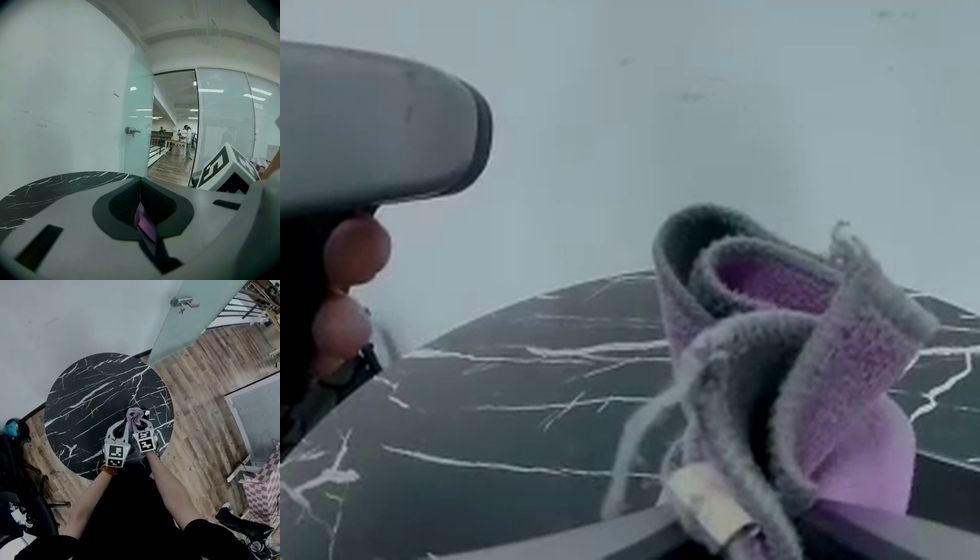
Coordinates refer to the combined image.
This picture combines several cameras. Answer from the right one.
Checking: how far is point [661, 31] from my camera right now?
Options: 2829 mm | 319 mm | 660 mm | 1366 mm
660 mm
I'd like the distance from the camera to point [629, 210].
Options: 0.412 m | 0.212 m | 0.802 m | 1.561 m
0.802 m
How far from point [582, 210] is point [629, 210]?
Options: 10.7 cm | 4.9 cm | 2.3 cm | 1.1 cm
10.7 cm
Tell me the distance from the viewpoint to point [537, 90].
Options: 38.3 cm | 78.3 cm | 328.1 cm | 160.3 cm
78.3 cm
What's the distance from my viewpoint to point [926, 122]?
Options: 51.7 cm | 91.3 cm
51.7 cm
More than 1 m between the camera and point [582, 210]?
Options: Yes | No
No
